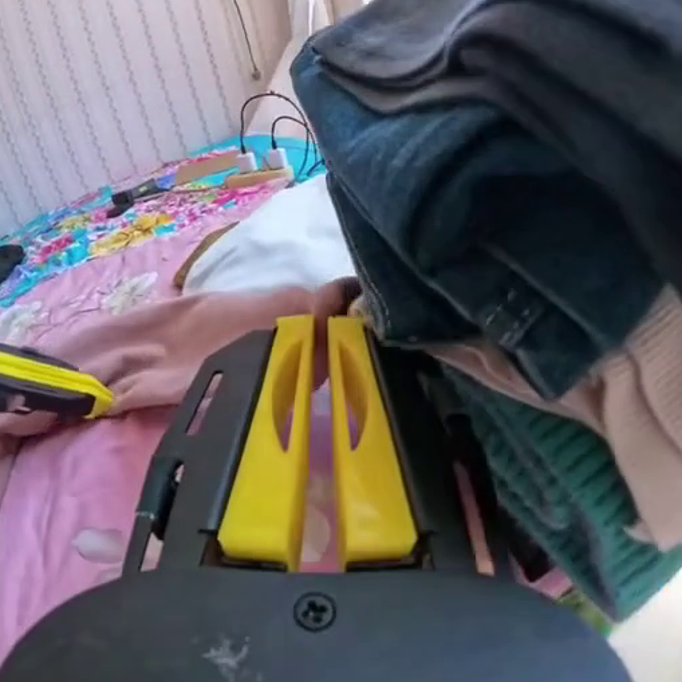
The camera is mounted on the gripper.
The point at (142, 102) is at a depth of 136.9 centimetres.
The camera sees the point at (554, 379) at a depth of 10.9 centimetres.
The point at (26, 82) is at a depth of 104.5 centimetres.
